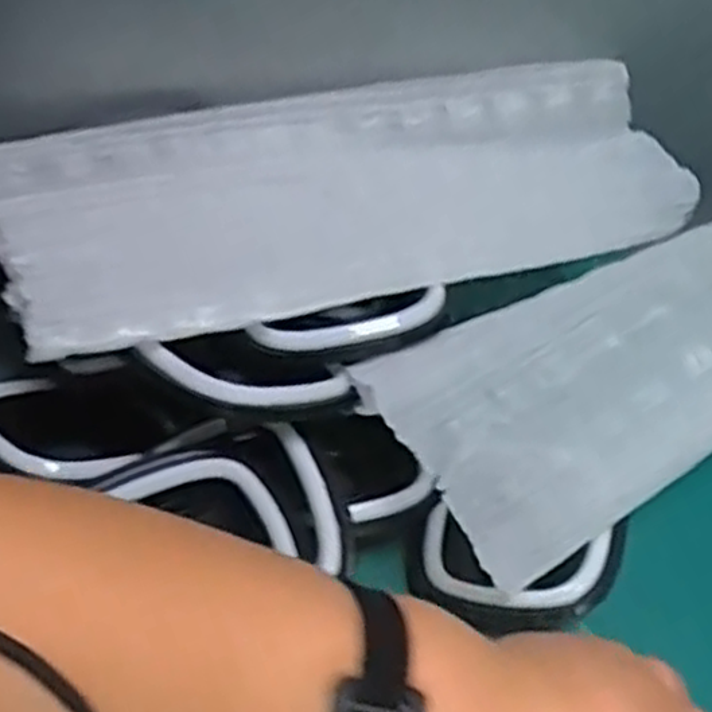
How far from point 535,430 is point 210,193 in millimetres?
244

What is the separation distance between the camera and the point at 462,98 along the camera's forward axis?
66.2 cm

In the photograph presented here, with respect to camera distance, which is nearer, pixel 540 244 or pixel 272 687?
pixel 272 687

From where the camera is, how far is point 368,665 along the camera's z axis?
32.0 centimetres

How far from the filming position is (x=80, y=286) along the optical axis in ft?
1.763

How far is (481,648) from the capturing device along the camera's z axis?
35.1 cm

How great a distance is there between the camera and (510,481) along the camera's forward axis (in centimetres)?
52.2

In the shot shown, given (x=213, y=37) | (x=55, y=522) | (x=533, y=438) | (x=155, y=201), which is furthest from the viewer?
(x=213, y=37)

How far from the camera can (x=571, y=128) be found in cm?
66.7

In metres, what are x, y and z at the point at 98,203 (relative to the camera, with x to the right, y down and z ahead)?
(-0.152, -0.089, 0.581)

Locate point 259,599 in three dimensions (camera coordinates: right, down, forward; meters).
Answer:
(-0.031, 0.080, 0.310)

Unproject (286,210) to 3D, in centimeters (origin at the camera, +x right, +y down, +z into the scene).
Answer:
(-4.1, -8.7, 58.9)

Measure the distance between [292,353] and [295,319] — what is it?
0.020m

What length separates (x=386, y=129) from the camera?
0.638 metres

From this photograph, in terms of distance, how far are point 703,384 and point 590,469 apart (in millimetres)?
79

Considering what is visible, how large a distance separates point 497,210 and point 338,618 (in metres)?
0.364

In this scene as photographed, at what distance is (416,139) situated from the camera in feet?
2.111

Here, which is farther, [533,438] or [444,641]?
[533,438]

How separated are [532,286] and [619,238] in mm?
73

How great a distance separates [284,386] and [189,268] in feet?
0.290

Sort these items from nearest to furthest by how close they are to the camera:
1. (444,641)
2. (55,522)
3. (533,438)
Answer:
(55,522) → (444,641) → (533,438)

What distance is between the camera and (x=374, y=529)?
593mm

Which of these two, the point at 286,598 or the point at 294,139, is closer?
the point at 286,598
